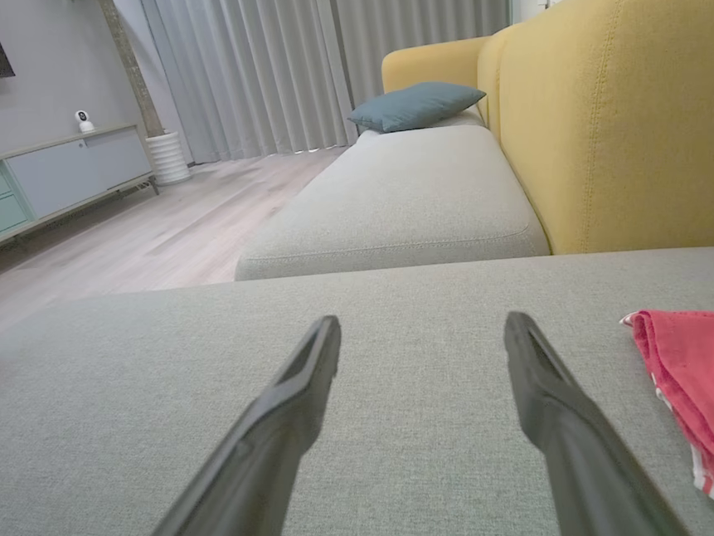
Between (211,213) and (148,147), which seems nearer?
(211,213)

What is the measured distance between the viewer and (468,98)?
168.2 cm

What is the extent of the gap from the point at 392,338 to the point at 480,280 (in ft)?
0.445

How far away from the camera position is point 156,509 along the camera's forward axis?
257 mm

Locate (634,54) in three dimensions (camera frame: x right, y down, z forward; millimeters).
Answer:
(322, -251, 443)

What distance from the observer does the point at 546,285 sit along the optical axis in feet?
1.269

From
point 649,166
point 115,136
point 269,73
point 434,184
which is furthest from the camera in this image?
point 269,73

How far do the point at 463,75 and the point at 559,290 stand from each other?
260.0 centimetres

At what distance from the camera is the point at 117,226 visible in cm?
254.9

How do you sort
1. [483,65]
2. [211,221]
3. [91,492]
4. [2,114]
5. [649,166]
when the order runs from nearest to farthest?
[91,492] < [649,166] < [483,65] < [211,221] < [2,114]

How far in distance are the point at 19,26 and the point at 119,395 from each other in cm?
332.4

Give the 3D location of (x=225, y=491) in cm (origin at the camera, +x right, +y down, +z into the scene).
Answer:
(-2.0, 3.4, 6.3)

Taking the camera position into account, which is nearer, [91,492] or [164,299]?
[91,492]

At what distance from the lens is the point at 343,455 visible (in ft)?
0.838

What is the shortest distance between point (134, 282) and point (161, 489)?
160.6cm

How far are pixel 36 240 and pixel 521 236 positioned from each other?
2.903 m

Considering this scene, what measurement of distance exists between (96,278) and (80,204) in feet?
3.278

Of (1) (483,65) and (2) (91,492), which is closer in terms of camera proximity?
(2) (91,492)

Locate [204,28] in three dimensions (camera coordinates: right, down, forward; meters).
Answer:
(-1.269, -2.013, 3.735)

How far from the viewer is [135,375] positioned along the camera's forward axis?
0.390m

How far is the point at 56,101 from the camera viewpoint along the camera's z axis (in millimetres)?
2900

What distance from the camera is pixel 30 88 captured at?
273.7cm

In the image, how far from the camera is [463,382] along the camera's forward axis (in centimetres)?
28.4
